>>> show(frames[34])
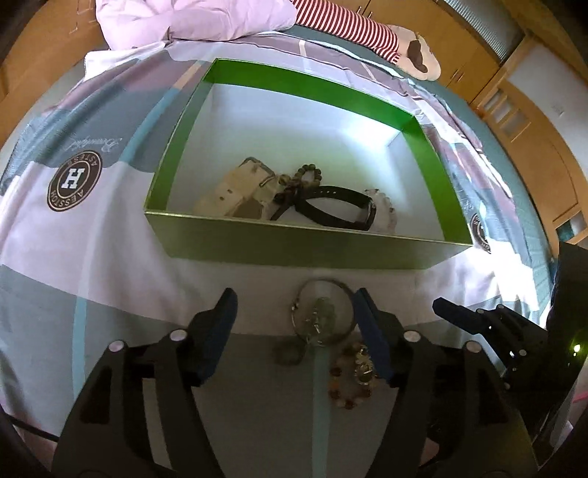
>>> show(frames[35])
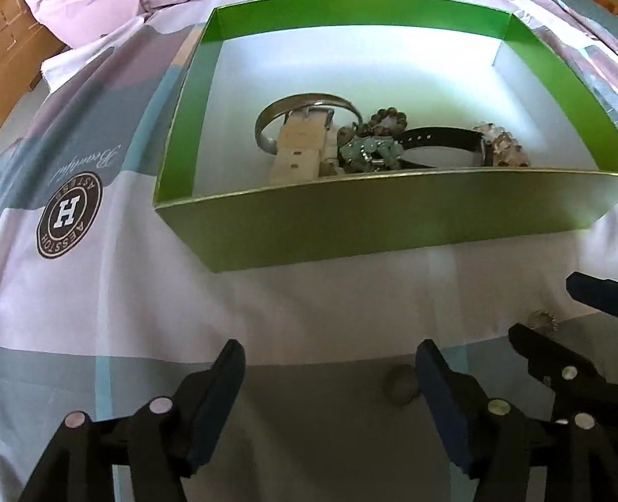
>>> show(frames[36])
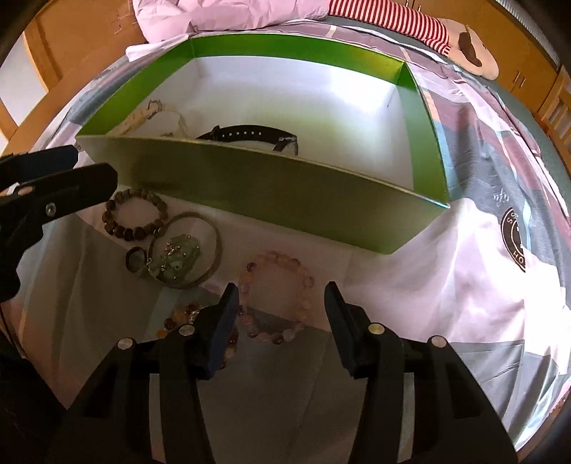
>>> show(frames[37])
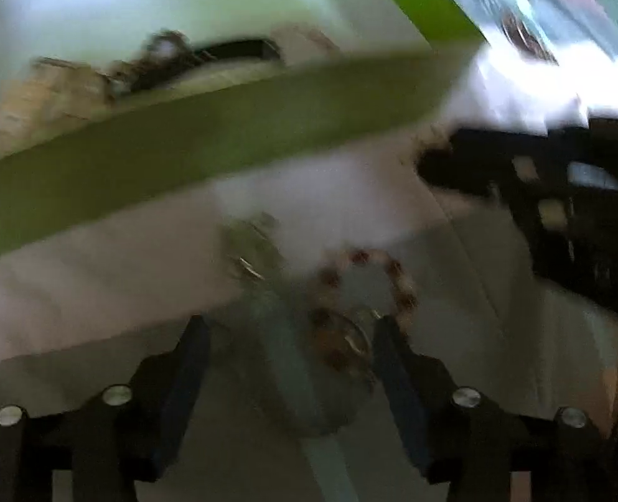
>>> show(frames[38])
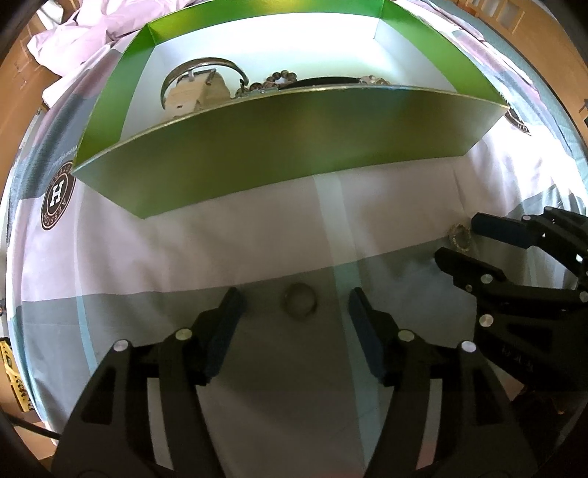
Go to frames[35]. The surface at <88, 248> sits 0.19 m from the camera.
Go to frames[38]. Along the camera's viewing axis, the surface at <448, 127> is 0.11 m out.
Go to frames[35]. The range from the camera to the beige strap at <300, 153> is 0.14 m.
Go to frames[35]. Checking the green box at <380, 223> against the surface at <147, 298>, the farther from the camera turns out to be the surface at <147, 298>.
